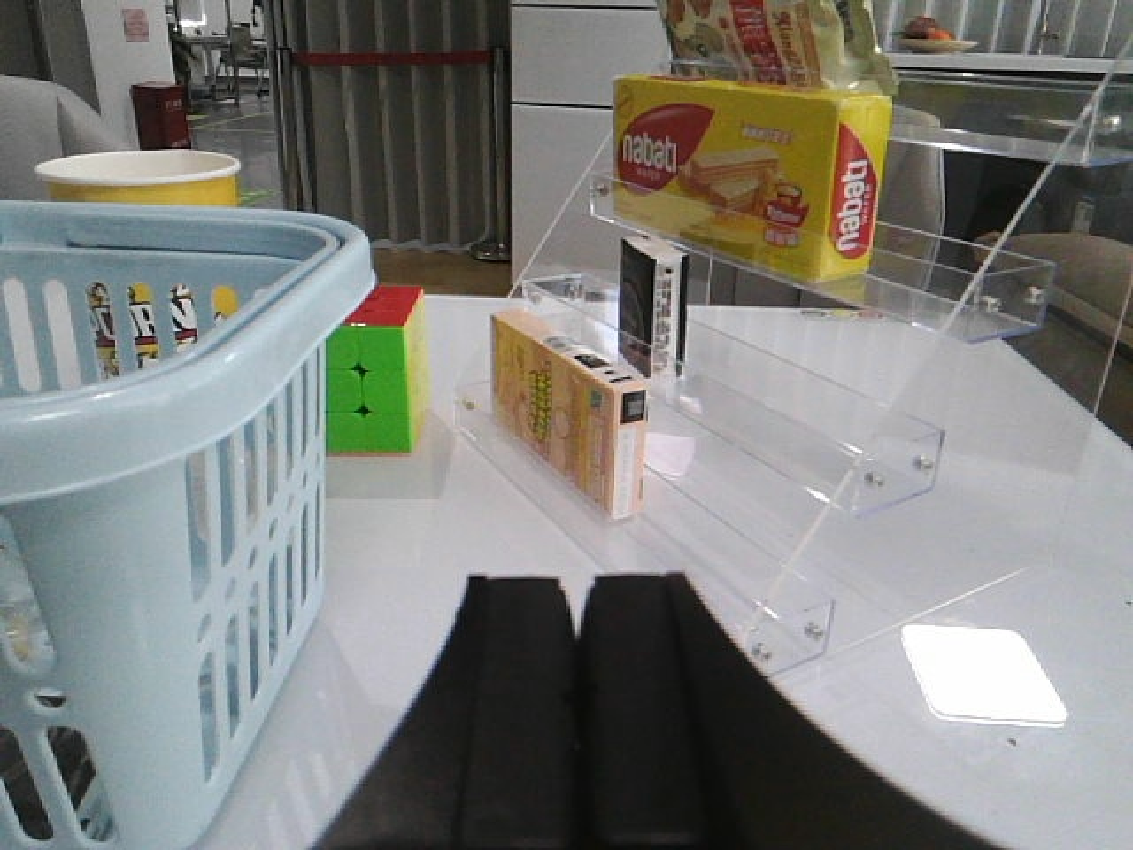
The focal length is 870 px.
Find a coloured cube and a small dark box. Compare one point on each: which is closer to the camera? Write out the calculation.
Coloured cube: at (376, 370), depth ≈ 55.8 cm
Small dark box: at (654, 307), depth ≈ 50.0 cm
Comparison: 50.0 < 55.8
Closer: small dark box
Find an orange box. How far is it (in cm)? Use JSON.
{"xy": [567, 408], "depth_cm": 51.8}
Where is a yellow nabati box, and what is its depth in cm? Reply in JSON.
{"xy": [753, 160], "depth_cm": 47.4}
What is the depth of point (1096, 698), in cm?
38.7
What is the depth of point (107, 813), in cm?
27.1
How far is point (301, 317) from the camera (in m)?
0.273
